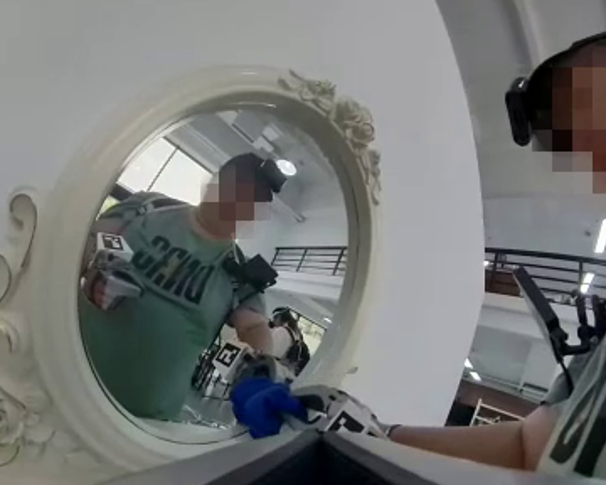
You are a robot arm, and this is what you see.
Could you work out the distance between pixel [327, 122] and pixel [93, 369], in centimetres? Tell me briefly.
Approximately 50.4 cm.
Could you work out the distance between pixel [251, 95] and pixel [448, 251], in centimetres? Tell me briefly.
Approximately 91.2 cm.
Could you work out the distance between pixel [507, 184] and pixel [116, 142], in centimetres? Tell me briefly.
Approximately 596.7 cm.
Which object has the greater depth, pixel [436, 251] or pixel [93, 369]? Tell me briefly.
Farther: pixel [436, 251]
